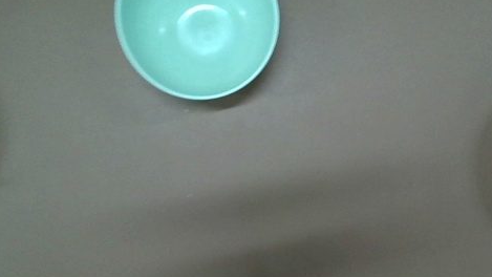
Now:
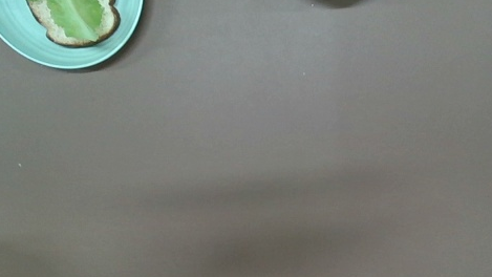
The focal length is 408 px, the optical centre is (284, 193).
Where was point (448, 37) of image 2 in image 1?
[370, 122]
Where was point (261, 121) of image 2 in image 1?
[146, 259]
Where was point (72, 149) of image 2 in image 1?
out of view
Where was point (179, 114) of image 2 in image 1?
[39, 265]
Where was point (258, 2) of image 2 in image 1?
[117, 114]
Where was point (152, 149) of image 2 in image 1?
out of view
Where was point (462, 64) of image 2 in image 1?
[394, 153]
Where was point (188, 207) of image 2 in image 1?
out of view
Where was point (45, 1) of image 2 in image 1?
out of view
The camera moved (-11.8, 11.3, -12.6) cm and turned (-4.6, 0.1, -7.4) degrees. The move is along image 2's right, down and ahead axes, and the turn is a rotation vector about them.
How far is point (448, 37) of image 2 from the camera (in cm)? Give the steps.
Same point in image 1: (370, 122)
Lens distortion: small
Without the rotation = (370, 122) rotated by (4.6, -0.1, 7.4) degrees = (381, 100)
Parallax in x = 381 - 448 = -67 px
Pixels from centre = 381 - 284 = 97 px
Depth = (focal length * move right - pixels from centre * move ahead) / parallax = (408 * (-11.8) - 97 * (-12.6)) / (-67) = (-4814.4 - (-1222.2)) / (-67) = -3592.2 / (-67) = 53.6 cm
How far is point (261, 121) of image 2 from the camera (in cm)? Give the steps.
Same point in image 1: (146, 259)
Lens distortion: small
Without the rotation = (146, 259) rotated by (4.6, -0.1, 7.4) degrees = (141, 208)
Parallax in x = 141 - 261 = -120 px
Pixels from centre = 141 - 284 = -143 px
Depth = (focal length * move right - pixels from centre * move ahead) / parallax = (408 * (-11.8) - (-143) * (-12.6)) / (-120) = (-4814.4 - 1801.8) / (-120) = -6616.2 / (-120) = 55.1 cm
